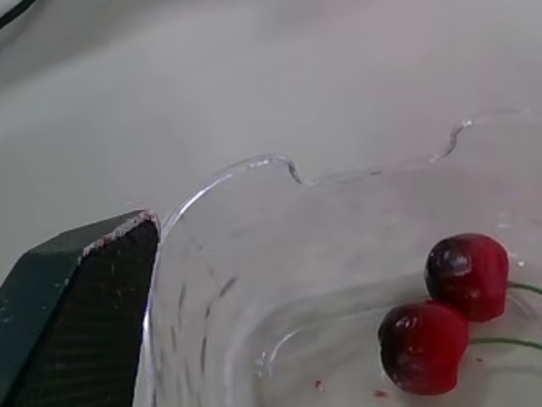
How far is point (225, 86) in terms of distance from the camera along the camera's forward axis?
32.1cm

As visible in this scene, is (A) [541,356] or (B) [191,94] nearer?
(A) [541,356]

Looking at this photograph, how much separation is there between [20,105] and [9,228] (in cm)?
7.4

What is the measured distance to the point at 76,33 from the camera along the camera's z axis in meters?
0.36

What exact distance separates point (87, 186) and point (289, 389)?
134 millimetres

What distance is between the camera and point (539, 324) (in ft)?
0.75

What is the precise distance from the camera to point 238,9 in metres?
0.35

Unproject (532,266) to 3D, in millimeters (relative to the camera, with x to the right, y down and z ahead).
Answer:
(99, 24, 239)

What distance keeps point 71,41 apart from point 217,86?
0.09 m

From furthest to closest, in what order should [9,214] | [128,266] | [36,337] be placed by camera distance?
[9,214]
[128,266]
[36,337]

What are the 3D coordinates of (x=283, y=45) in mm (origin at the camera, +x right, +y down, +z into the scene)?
(6, -81, 331)

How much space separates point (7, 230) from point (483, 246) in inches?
7.94

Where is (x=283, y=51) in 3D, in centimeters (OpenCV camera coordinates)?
(0.6, -7.7, 32.9)

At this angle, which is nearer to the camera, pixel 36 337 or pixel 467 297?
pixel 36 337

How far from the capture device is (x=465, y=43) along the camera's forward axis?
31.3 centimetres

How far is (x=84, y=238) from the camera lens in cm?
8.3

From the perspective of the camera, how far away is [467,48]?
310 mm

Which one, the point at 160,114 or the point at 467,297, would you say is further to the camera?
the point at 160,114

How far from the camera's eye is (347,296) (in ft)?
0.81

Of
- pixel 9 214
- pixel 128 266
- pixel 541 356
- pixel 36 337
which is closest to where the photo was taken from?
pixel 36 337

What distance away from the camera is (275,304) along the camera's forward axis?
0.25 m

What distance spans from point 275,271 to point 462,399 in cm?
8.4

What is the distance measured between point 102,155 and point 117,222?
224 millimetres
